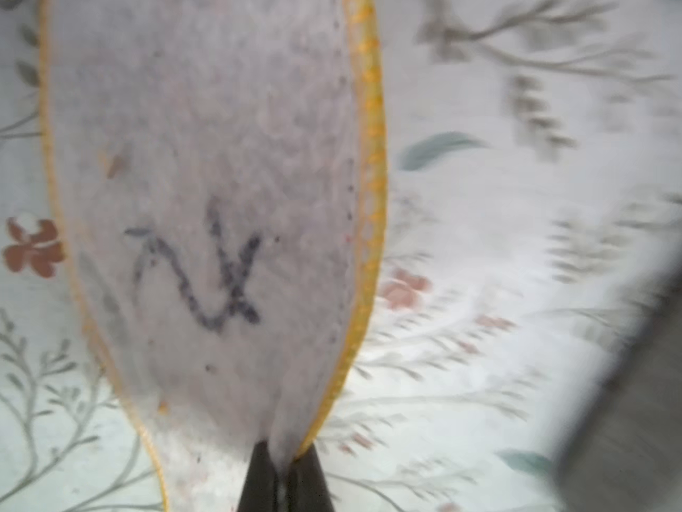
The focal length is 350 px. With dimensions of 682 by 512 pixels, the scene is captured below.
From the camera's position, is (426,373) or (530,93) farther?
(426,373)

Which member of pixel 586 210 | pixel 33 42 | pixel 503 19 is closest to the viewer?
pixel 33 42

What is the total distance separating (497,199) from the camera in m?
0.105

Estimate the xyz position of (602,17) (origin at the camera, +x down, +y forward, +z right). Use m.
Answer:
(-0.053, 0.095, 0.062)

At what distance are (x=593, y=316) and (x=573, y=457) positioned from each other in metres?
0.055

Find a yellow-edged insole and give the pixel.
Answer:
(205, 166)

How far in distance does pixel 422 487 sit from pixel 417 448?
1.9cm

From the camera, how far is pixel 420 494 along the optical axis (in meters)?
0.139

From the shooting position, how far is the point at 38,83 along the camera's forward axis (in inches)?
2.84

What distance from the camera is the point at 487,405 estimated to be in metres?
0.130

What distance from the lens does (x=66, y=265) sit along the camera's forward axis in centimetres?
8.5

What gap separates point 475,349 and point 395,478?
56mm

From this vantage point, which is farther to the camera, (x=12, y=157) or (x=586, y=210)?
(x=586, y=210)

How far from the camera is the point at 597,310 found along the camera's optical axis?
0.125 m

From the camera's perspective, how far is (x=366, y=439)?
125 mm

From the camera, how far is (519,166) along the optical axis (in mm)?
103

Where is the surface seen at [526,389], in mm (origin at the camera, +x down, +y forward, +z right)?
(43, 131, 62)

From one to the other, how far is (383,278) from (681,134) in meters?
0.087
